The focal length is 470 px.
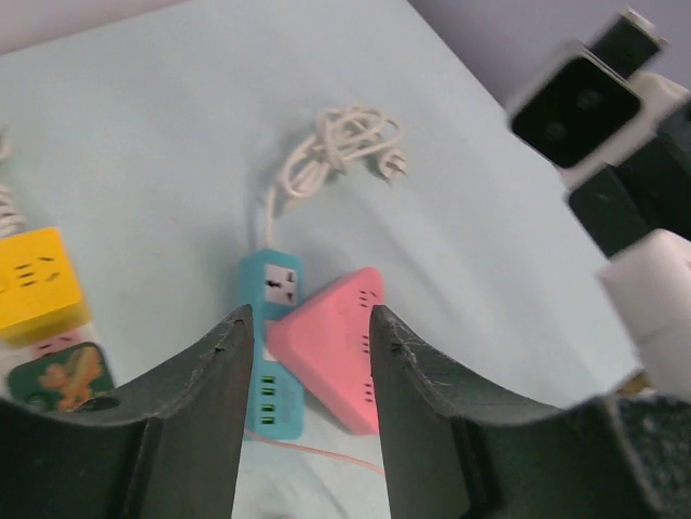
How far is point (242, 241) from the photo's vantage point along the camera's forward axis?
1.484 feet

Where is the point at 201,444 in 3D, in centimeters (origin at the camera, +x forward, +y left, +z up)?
(8.2, 2.6, -3.3)

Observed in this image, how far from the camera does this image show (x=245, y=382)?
132 millimetres

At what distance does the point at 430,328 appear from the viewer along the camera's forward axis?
1.609 feet

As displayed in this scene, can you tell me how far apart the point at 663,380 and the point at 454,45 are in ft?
2.365

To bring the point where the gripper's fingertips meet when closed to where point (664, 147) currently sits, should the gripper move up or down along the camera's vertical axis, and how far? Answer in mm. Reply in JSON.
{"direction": "up", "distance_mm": 61}

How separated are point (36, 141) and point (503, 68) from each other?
0.605 m

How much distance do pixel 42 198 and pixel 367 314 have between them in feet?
1.019

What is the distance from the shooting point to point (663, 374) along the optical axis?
0.304 ft

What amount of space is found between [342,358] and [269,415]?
0.249 ft

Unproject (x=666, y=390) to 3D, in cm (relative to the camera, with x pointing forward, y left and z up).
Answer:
(9.2, -6.1, -2.5)

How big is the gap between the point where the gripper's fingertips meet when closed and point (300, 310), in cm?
23.7

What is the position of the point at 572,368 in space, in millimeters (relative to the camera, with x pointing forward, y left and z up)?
(540, -256, -123)

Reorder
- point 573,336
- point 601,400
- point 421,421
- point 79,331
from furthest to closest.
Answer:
point 573,336
point 79,331
point 421,421
point 601,400

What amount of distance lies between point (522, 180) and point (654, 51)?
443 mm

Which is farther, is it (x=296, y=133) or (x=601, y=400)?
(x=296, y=133)

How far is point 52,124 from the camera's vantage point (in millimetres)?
424

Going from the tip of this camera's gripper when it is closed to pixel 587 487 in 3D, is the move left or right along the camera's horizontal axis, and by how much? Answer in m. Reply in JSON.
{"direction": "right", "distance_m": 0.032}

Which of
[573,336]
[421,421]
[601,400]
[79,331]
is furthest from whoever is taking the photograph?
[573,336]

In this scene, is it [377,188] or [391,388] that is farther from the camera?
[377,188]

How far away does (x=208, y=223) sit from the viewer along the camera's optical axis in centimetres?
44.6

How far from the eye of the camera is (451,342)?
494mm

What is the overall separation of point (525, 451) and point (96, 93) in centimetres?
52.1

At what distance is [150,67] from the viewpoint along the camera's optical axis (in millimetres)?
487

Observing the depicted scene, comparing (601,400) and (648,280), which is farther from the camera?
(648,280)

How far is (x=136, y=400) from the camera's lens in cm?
7.3

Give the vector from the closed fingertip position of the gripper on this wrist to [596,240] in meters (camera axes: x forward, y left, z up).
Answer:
(0.040, -0.110, 0.027)
